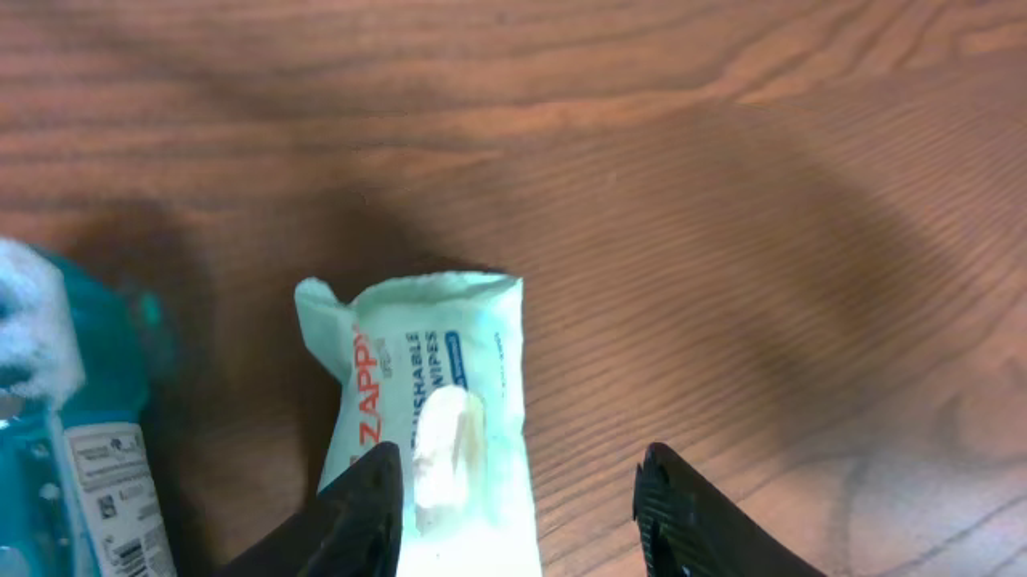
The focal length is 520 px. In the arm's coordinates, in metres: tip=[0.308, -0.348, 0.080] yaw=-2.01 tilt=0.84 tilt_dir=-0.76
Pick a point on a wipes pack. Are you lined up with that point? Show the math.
Wipes pack: at (429, 377)
Where the gripper would land, going straight down: (457, 471)
Gap right in the picture ~ -0.008 m
Gap up in the picture ~ 0.025 m
Picture right, in the arm's axes = (cos(yaw), sin(yaw)) = (cos(-2.01), sin(-2.01)) = (-0.425, -0.905)
Picture up, in the arm's axes = (-sin(yaw), cos(yaw)) = (0.905, -0.425)
Move = gap right * picture right + gap up * picture up = -0.008 * (-0.425, -0.905) + 0.025 * (0.905, -0.425) = (0.026, -0.003) m
Goal = tip + move = (0.308, -0.348) + (0.026, -0.003) = (0.334, -0.351) m
Distance to move = sqrt(0.026**2 + (-0.003)**2) = 0.026 m
Lined up (within 0.02 m)? 0.026 >= 0.02, so no
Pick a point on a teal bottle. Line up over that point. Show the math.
Teal bottle: at (89, 465)
Where the gripper would land, going straight down: (457, 471)
Gap right in the picture ~ -0.076 m
Gap up in the picture ~ 0.001 m
Picture right, in the arm's axes = (cos(yaw), sin(yaw)) = (cos(-2.01), sin(-2.01)) = (-0.425, -0.905)
Picture up, in the arm's axes = (-sin(yaw), cos(yaw)) = (0.905, -0.425)
Move = gap right * picture right + gap up * picture up = -0.076 * (-0.425, -0.905) + 0.001 * (0.905, -0.425) = (0.033, 0.068) m
Goal = tip + move = (0.308, -0.348) + (0.033, 0.068) = (0.341, -0.280) m
Distance to move = sqrt(0.033**2 + 0.068**2) = 0.076 m
Already lined up (within 0.02 m)? 0.076 >= 0.02, so no
